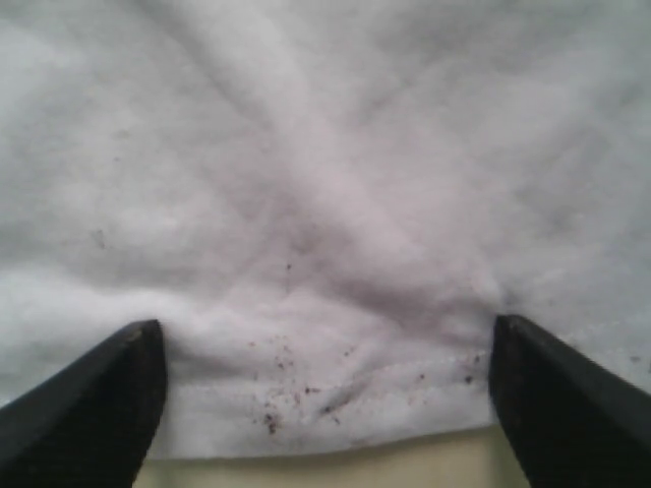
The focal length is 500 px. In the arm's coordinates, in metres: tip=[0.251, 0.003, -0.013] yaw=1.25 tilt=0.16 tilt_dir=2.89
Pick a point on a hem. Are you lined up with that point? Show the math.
Hem: at (306, 408)
Spot straight below the gripper: (330, 354)
Gap right in the image ≈ -0.006 m
Gap up in the image ≈ -0.013 m
Image right, in the arm's axes = (cos(yaw), sin(yaw)) = (cos(1.25), sin(1.25)) = (0.315, 0.949)
Image up, in the arm's axes = (-sin(yaw), cos(yaw)) = (-0.949, 0.315)
Move = gap right * image right + gap up * image up = -0.006 * (0.315, 0.949) + (-0.013) * (-0.949, 0.315) = (0.010, -0.010) m
Target = tip + move = (0.251, 0.003) + (0.010, -0.010) = (0.261, -0.007) m
Length of the move = sqrt(0.010^2 + (-0.010)^2) = 0.014 m
Lined up (within 0.02 m)? 0.014 < 0.02, so yes
